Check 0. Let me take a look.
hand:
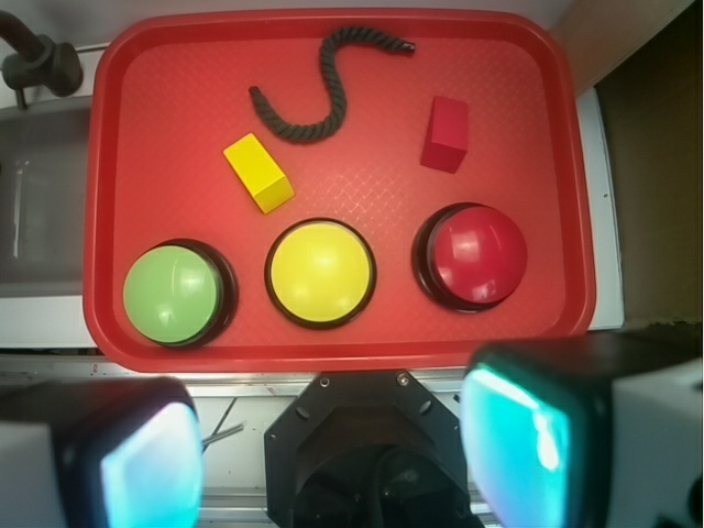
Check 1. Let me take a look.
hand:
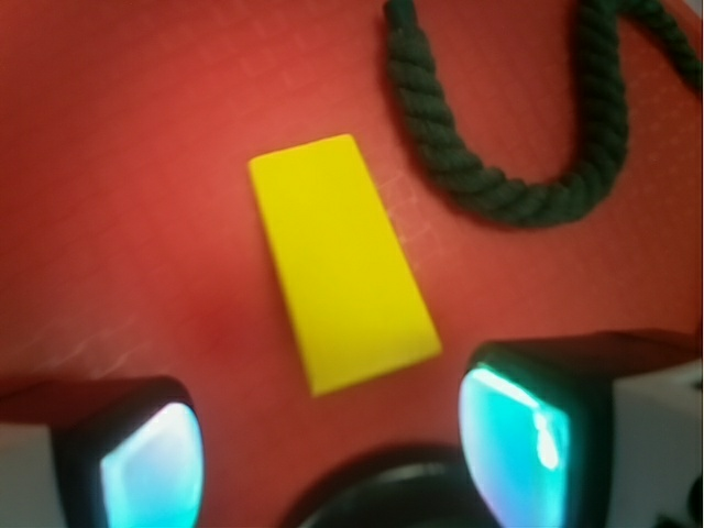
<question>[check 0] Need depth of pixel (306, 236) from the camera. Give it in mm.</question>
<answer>Looks like 258 millimeters.</answer>
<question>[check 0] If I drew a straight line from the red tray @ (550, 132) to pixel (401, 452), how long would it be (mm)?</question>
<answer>Close to 289 millimeters.</answer>
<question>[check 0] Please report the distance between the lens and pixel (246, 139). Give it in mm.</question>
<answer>It's about 289 millimeters away.</answer>
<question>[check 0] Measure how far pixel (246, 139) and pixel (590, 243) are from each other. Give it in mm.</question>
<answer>293 millimeters</answer>
